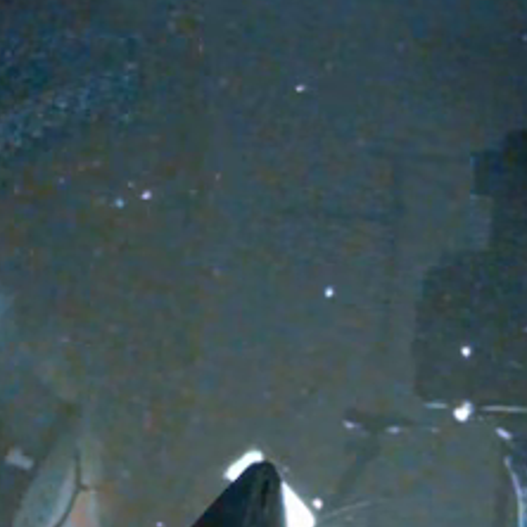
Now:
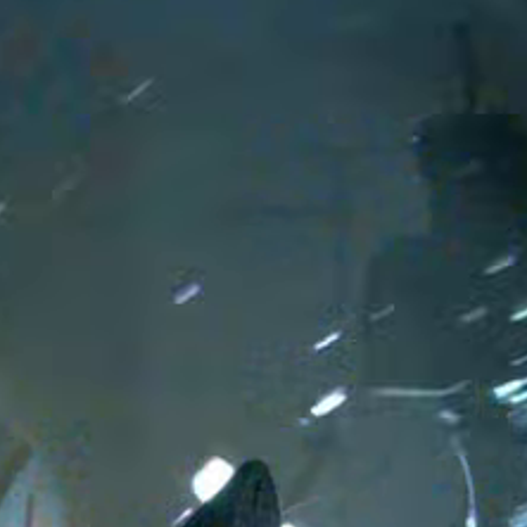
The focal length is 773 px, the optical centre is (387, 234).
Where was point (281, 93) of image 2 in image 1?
[441, 108]
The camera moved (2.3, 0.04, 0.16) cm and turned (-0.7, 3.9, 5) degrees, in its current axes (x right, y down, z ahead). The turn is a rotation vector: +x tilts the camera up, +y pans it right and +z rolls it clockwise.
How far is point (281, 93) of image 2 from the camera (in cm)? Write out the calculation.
In image 1: (441, 108)
Lens distortion: small
Without the rotation = (441, 108) rotated by (0.7, -3.9, -5) degrees = (377, 97)
Shift in x = 377 - 281 = 96 px
Pixels from centre = 377 - 387 = -10 px
Depth = (focal length * move right - pixels from centre * move ahead) / shift = (773 * 2.3 - (-10) * 0.16) / 96 = (1777.9 - (-1.6)) / 96 = 1779.5 / 96 = 18.5 cm
